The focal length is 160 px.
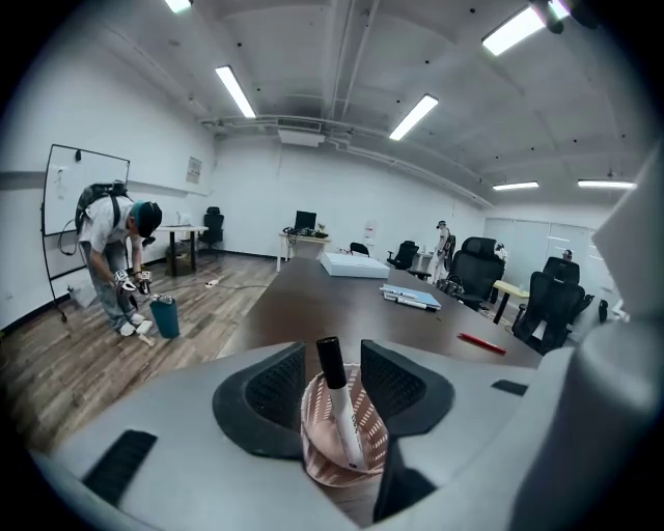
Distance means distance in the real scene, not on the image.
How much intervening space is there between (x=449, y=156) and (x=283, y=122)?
4354 millimetres

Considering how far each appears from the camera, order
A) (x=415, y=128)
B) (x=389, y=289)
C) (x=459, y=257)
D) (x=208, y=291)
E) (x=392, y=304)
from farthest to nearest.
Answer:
(x=415, y=128) > (x=208, y=291) > (x=459, y=257) > (x=389, y=289) > (x=392, y=304)

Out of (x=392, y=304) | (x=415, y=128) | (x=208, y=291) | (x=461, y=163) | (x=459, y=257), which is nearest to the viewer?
(x=392, y=304)

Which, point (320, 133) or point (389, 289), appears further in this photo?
point (320, 133)

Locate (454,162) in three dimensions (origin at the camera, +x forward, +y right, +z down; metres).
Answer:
(2.877, 3.023, -2.549)

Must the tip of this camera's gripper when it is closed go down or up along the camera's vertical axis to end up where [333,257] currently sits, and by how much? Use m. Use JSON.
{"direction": "up", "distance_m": 0.090}

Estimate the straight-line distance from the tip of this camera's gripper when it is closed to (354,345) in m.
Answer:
0.208

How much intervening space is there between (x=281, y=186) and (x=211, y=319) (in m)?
3.273

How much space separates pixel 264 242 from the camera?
3.668 meters

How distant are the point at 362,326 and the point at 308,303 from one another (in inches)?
6.40

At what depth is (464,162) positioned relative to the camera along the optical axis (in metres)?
3.250

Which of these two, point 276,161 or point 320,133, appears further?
point 276,161

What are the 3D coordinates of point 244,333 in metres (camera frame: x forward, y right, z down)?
(0.264, -0.171, 0.133)

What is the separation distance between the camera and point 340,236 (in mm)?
3781

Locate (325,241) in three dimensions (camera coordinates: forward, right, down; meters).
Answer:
(2.933, -0.146, -0.450)

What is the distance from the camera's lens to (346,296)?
52.0cm

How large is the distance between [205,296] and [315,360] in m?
2.137

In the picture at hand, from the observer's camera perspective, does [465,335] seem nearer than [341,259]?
Yes

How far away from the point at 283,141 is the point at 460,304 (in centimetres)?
432.8

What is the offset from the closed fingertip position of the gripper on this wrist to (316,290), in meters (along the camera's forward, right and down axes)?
(0.417, -0.063, 0.036)

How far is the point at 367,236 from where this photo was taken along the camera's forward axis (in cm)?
383.3

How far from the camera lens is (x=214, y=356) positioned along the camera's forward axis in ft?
2.982

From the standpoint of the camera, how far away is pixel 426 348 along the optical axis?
288mm

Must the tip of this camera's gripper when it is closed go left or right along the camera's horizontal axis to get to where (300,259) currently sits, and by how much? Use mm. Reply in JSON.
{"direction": "left", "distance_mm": 204}

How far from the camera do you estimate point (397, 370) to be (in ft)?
0.197

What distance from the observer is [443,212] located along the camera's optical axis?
12.711 ft

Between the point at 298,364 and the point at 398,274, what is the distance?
0.967 meters
